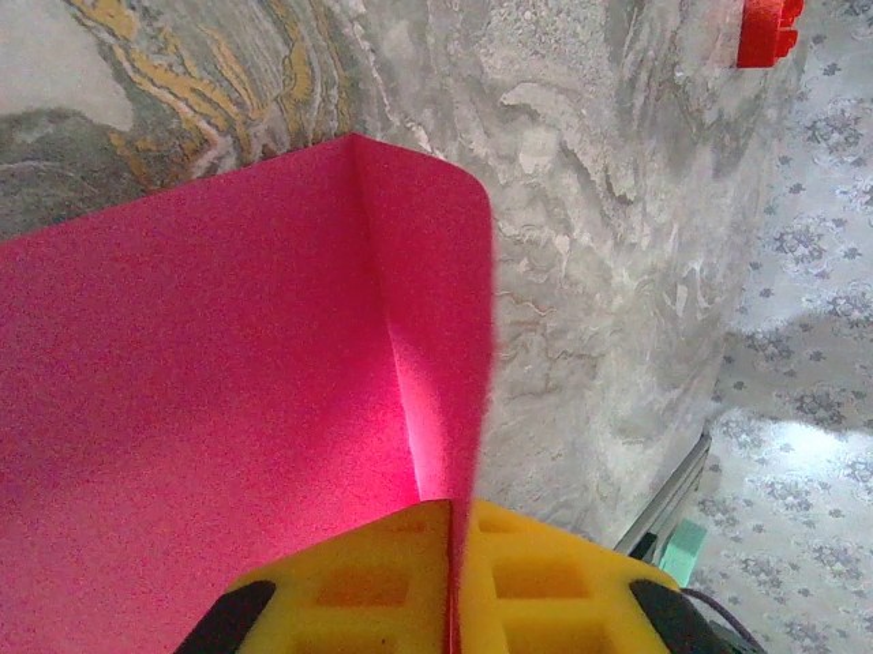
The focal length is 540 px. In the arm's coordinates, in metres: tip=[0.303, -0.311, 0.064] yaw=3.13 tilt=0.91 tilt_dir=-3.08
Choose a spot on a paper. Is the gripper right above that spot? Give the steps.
Paper: pixel (232, 409)
Going straight down, the gripper lands at: (296, 441)
Error right in the picture ≈ -0.013 m
Error up in the picture ≈ 0.014 m
Picture right, in the arm's axes = (cos(yaw), sin(yaw)) = (cos(3.13), sin(3.13)) = (-1.000, 0.012)
Picture up, in the arm's axes = (-sin(yaw), cos(yaw)) = (-0.012, -1.000)
Move = error right * picture right + error up * picture up = -0.013 * (-1.000, 0.012) + 0.014 * (-0.012, -1.000) = (0.013, -0.014) m
New position = tip + move = (0.303, -0.311) + (0.013, -0.014) = (0.316, -0.325) m
Length of the move = sqrt(0.013^2 + (-0.014)^2) = 0.019 m
Lined up (within 0.02 m)? 0.019 < 0.02, so yes
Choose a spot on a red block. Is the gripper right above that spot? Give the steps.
Red block: pixel (764, 30)
Going straight down, the gripper lands at: (296, 441)
Error right in the picture ≈ 0.317 m
Error up in the picture ≈ 0.108 m
Picture right, in the arm's axes = (cos(yaw), sin(yaw)) = (cos(3.13), sin(3.13)) = (-1.000, 0.012)
Picture up, in the arm's axes = (-sin(yaw), cos(yaw)) = (-0.012, -1.000)
Move = error right * picture right + error up * picture up = 0.317 * (-1.000, 0.012) + 0.108 * (-0.012, -1.000) = (-0.318, -0.104) m
New position = tip + move = (0.303, -0.311) + (-0.318, -0.104) = (-0.015, -0.415) m
Length of the move = sqrt((-0.318)^2 + (-0.104)^2) = 0.335 m
Lined up (within 0.02 m)? 0.335 >= 0.02, so no
